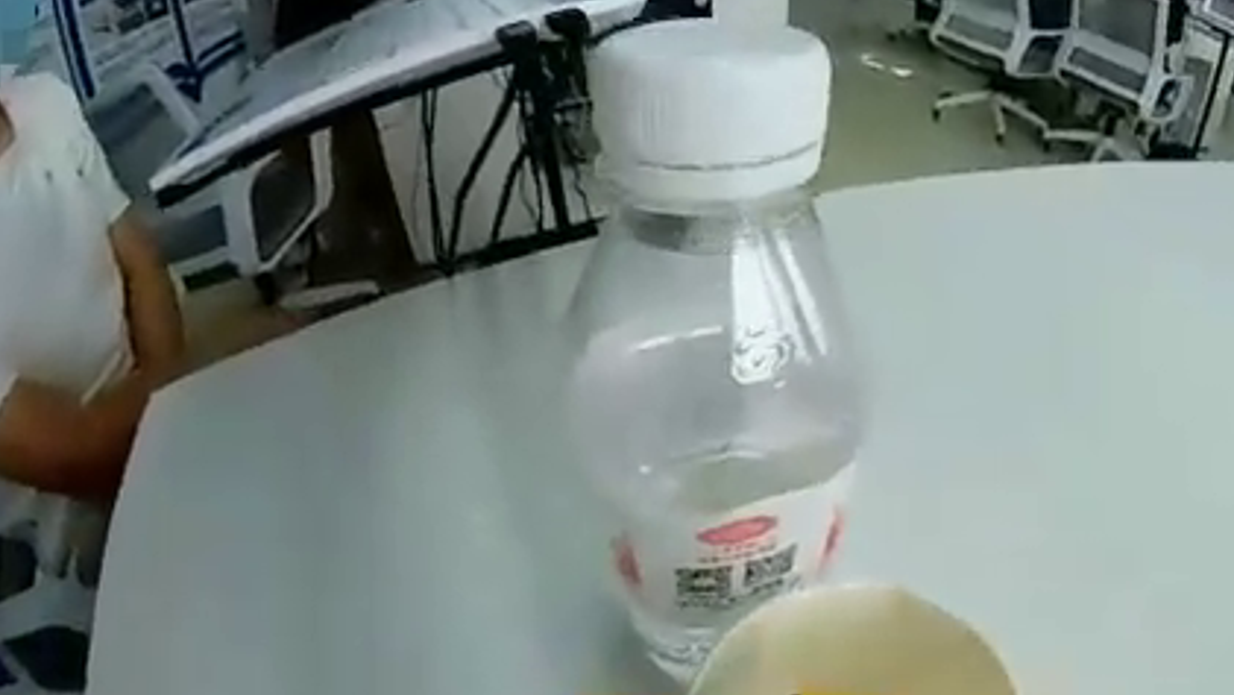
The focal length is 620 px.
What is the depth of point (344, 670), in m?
0.18
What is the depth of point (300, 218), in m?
1.17
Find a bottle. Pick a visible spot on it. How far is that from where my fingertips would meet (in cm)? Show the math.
Where the fingertips would meet: at (760, 670), depth: about 12.8 cm
Bottle: at (716, 397), depth: about 9.0 cm
Ahead = object depth - fingertip depth = 9.0 - 12.8 = -3.8 cm
Right of the fingertips: about -1.0 cm
Down from the fingertips: about -5.8 cm
Straight-line distance = sqrt(ahead^2 + right^2 + down^2) = sqrt((-3.8)^2 + (-1.0)^2 + (-5.8)^2) = 7.0 cm
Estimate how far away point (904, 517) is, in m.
0.23
